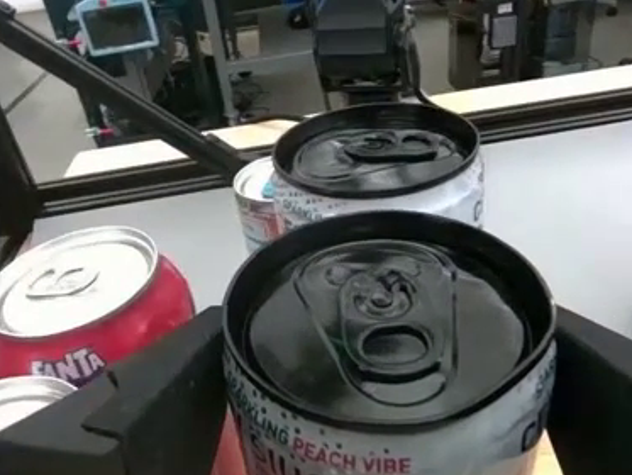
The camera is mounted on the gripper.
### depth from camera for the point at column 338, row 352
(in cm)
About 8.8 centimetres.

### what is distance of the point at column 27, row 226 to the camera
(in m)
About 0.527 metres.

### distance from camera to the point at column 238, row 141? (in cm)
About 63.6 centimetres.

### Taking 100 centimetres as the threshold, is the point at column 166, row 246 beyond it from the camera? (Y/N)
N.

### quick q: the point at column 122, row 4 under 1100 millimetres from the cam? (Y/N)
N.

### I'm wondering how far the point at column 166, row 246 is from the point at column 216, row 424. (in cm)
About 39.2 centimetres.

